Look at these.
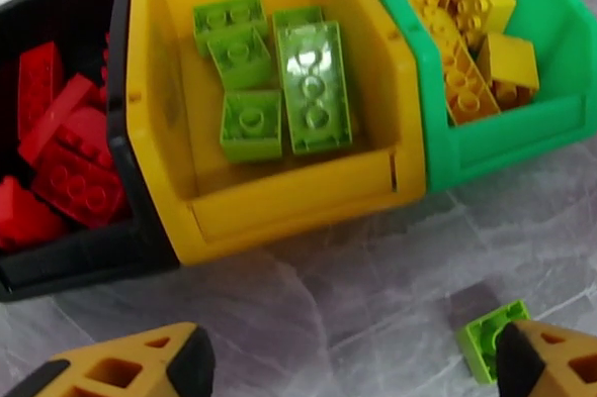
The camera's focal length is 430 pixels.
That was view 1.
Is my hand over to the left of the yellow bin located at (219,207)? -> No
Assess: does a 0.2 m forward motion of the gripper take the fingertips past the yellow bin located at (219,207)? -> Yes
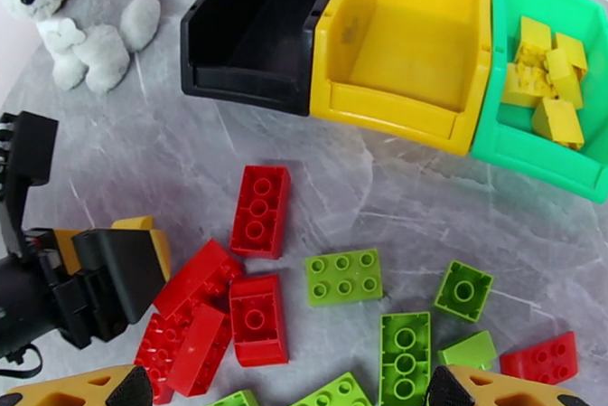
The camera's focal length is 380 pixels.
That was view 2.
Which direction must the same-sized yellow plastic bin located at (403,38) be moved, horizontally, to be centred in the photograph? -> Left
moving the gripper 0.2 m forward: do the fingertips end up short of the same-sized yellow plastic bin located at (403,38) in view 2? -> Yes
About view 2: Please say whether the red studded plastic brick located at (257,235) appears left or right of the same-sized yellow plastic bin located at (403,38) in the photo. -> Left
